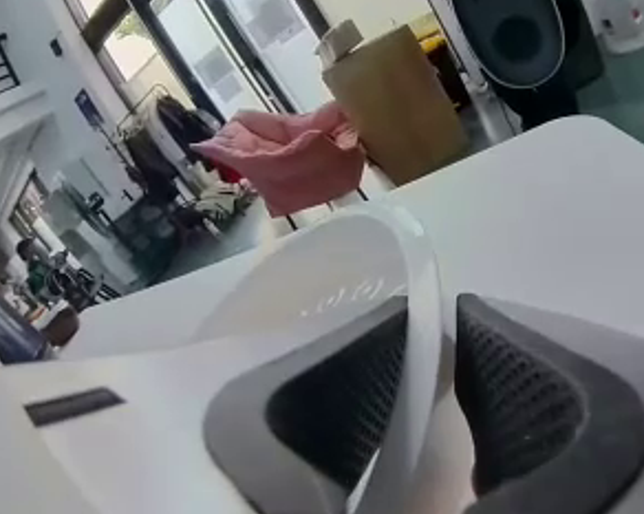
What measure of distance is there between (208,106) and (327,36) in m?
2.372

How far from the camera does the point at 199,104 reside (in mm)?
3349

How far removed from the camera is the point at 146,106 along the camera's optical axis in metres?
3.158

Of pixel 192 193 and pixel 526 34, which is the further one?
pixel 192 193

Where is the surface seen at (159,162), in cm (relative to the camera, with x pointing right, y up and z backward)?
(-179.5, 90.6, -361.4)

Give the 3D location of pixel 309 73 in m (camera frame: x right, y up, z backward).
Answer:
(-0.192, 1.637, -2.828)

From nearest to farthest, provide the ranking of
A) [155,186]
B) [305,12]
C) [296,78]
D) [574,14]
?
[574,14] → [305,12] → [296,78] → [155,186]

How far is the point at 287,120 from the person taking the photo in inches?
79.74

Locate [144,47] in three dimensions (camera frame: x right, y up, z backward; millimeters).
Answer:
(-2060, 2005, -3137)

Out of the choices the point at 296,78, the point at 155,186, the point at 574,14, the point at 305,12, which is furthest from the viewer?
the point at 155,186

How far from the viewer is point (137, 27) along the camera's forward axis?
2983 mm

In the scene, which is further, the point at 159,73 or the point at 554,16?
the point at 159,73

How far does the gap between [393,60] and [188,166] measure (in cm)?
249.5

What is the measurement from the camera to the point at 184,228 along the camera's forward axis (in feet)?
12.823

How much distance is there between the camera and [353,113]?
1.630 metres

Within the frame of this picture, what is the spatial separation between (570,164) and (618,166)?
33mm

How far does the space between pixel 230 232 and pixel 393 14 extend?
2466 millimetres

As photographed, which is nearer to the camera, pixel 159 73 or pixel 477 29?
pixel 477 29

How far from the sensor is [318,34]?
8.268 feet

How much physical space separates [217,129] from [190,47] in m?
0.882

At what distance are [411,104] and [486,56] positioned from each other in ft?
2.576

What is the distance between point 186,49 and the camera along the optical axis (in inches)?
118.78

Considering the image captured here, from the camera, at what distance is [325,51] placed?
1515mm
